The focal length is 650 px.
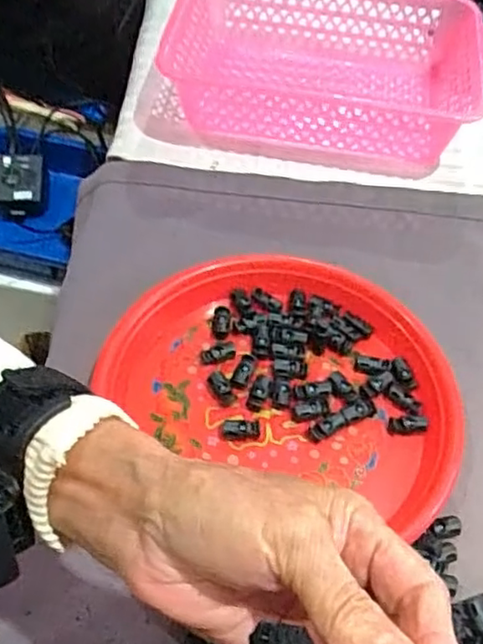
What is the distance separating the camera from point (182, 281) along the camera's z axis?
0.51 meters

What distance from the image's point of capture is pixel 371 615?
0.639ft

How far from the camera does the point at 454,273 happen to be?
1.894ft

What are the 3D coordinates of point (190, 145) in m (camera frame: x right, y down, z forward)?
(-0.052, -0.177, 0.659)

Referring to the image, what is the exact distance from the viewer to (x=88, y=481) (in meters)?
0.25

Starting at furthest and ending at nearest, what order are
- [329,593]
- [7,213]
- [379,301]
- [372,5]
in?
[7,213]
[372,5]
[379,301]
[329,593]

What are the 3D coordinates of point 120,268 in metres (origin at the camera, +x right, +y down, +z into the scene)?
(-0.115, -0.050, 0.613)

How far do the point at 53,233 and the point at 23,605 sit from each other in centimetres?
67.9

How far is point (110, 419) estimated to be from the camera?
10.58 inches

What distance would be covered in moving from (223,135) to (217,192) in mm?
88

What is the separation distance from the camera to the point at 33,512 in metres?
0.26

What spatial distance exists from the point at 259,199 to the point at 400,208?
0.439 ft

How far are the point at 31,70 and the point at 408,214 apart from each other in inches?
28.00

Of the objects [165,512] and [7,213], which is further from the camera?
[7,213]

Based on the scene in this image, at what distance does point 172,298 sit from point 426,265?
23.3 centimetres

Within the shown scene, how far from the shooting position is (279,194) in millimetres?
622

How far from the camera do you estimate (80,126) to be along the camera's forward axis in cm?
106.3

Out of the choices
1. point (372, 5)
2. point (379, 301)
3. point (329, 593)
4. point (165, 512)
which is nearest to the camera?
point (329, 593)

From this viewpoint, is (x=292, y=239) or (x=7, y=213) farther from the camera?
(x=7, y=213)

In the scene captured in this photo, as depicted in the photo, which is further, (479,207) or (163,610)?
(479,207)

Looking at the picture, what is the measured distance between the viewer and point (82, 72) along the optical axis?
1.03m

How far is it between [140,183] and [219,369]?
8.80 inches

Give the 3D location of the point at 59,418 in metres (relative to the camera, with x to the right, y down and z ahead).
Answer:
(-0.075, 0.040, 0.265)
